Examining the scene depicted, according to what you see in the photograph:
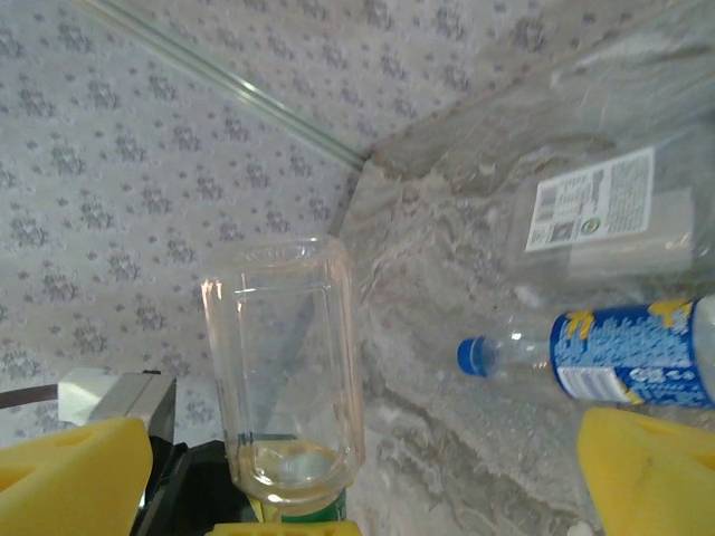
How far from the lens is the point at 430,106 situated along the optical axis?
2.106 ft

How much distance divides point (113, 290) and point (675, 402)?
0.690 m

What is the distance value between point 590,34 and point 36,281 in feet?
2.479

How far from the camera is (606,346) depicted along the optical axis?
0.237 metres

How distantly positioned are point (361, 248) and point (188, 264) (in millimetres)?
286

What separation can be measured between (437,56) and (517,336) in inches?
15.28

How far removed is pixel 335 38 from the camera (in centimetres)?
57.6

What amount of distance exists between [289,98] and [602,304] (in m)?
0.623

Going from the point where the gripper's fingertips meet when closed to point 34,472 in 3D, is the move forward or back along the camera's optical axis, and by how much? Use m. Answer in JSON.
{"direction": "back", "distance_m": 0.025}

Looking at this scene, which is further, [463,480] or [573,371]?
[463,480]

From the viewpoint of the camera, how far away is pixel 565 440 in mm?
295

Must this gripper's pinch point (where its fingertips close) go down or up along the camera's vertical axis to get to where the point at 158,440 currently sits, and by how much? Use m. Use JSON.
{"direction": "down", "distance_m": 0.043}

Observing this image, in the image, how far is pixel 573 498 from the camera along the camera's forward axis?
0.906 ft

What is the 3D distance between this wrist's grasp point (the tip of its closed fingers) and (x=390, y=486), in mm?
368

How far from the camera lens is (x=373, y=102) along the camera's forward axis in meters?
0.682

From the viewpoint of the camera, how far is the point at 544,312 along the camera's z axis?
35.2 centimetres

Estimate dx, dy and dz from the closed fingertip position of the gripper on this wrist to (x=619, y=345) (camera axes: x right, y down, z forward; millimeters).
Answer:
(138, 6, 138)

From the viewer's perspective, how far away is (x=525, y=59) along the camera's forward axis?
1.636ft

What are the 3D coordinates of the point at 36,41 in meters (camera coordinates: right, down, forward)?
(-0.460, -0.323, 0.616)

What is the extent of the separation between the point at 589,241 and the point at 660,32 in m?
0.226

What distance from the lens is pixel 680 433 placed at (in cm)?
7.5

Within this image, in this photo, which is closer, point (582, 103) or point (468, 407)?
point (468, 407)

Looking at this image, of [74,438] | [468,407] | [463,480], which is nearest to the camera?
[74,438]

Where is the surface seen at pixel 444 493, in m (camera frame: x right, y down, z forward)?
(0.071, 0.187, 0.361)

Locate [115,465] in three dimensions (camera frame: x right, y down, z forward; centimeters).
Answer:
(-4.6, 3.7, 8.2)

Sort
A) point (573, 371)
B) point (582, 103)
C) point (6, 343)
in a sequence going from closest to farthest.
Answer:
point (573, 371), point (582, 103), point (6, 343)
